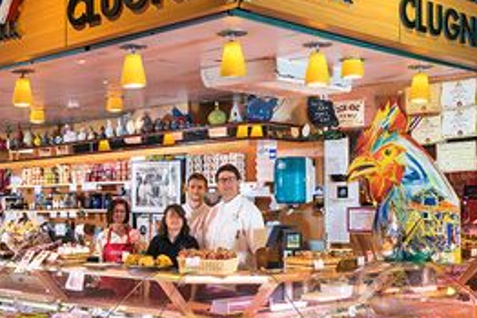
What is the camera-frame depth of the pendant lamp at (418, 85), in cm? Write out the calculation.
Edges: (419, 65), (419, 104)
Actual span across the line of sight ≈ 30.1 cm
Apparent span = 104 − 65 = 39 px
Focal length ≈ 810 px
Distance = focal length × actual span / apparent span = 810 × 30.1 / 39 = 625.2 cm
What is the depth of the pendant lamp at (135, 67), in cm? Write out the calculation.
Edges: (133, 44), (133, 89)
Actual span across the line of sight ≈ 30.1 cm
Apparent span = 89 − 44 = 45 px
Distance = focal length × actual span / apparent span = 810 × 30.1 / 45 = 541.8 cm
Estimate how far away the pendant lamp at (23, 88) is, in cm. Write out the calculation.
Edges: (23, 69), (22, 108)
Actual span across the line of sight ≈ 30.7 cm
Apparent span = √((23 − 22)² + (108 − 69)²) = 39 px
Distance = focal length × actual span / apparent span = 810 × 30.7 / 39 = 637.6 cm
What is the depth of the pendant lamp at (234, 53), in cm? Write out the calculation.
Edges: (232, 29), (231, 78)
Actual span across the line of sight ≈ 30.5 cm
Apparent span = √((232 − 231)² + (78 − 29)²) = 49 px
Distance = focal length × actual span / apparent span = 810 × 30.5 / 49 = 504.2 cm
